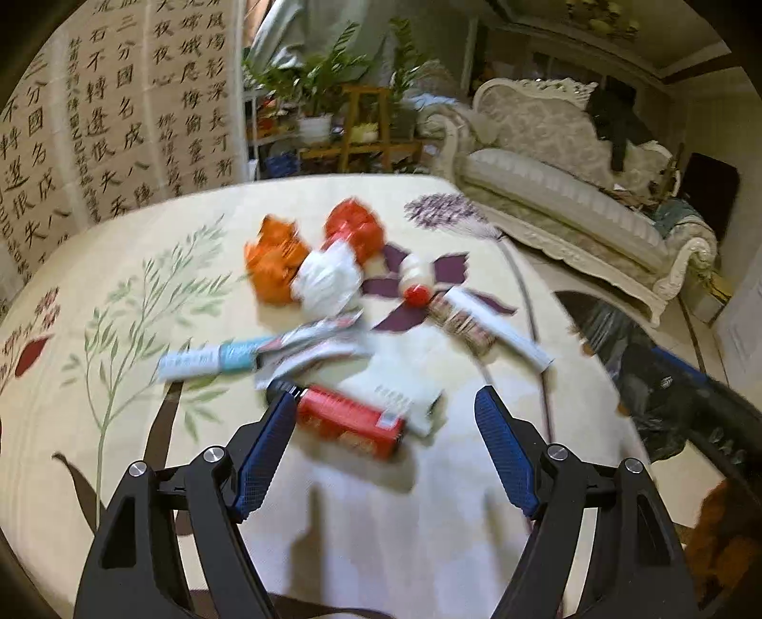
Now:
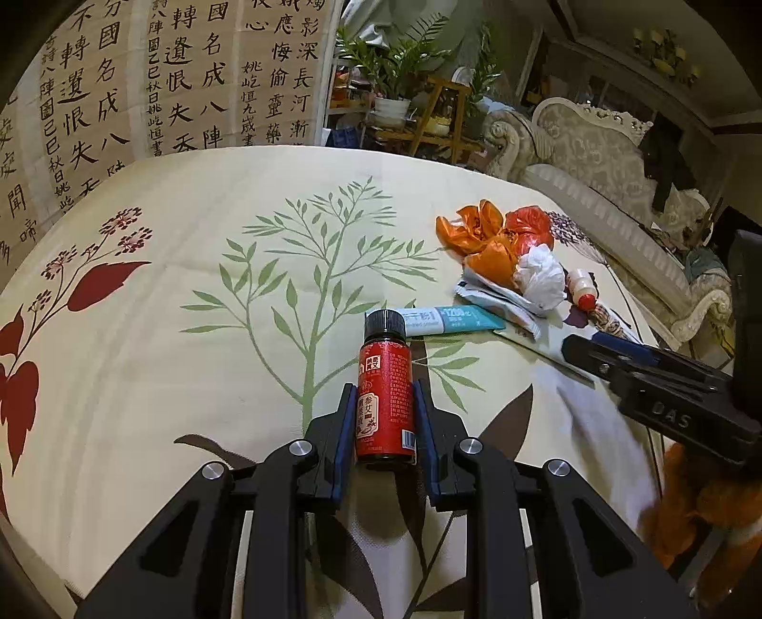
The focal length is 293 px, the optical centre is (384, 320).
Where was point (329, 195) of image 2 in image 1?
[175, 247]
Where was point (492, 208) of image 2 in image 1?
[274, 222]
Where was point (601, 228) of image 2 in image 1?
[555, 201]
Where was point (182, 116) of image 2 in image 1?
[112, 181]
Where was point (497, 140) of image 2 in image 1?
[434, 134]
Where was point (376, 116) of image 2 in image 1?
[301, 138]
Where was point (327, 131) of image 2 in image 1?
[254, 164]
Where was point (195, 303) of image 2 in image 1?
[69, 363]
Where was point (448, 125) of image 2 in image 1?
[376, 131]
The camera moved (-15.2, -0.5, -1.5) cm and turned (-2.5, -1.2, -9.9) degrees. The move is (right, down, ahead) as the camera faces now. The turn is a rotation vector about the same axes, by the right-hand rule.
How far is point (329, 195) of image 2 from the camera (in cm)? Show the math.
Same point in image 1: (175, 247)
Lens distortion: too large to triangulate
Depth by eye ≈ 27.0 cm
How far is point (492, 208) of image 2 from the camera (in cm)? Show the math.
Same point in image 1: (274, 222)
Lens distortion: too large to triangulate
Depth by eye ≈ 21.4 cm
